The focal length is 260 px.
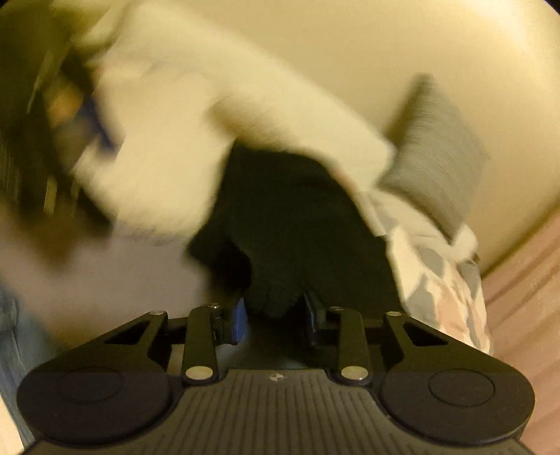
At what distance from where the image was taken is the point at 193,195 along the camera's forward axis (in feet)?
0.707

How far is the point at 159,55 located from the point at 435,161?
726 millimetres

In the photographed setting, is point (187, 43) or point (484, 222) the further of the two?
point (484, 222)

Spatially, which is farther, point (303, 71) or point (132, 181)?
point (303, 71)

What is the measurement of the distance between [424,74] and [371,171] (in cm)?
40.3

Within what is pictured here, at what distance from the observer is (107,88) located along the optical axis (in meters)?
0.239

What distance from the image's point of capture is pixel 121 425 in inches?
1.36

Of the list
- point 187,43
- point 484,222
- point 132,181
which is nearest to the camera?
point 132,181

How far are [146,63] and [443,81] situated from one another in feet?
2.742

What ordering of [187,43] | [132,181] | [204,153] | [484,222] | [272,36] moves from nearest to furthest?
[132,181], [204,153], [187,43], [272,36], [484,222]

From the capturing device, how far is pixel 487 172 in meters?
0.796

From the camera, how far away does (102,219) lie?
169 mm

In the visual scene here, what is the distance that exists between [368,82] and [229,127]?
1.842 feet

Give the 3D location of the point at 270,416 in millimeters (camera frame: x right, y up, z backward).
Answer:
(-2, -35, -44)

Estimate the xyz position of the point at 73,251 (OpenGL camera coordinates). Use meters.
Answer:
(-0.148, -0.008, -0.145)

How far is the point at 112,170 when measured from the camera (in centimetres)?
17.1

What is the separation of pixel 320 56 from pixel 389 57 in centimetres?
21.0

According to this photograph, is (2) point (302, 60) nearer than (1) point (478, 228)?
Yes

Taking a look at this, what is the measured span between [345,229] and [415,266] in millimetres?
364

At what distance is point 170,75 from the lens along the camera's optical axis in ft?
1.073

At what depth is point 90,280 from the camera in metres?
0.146

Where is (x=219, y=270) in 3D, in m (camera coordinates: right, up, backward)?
(-0.049, -0.025, -0.209)

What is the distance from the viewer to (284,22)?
531 mm
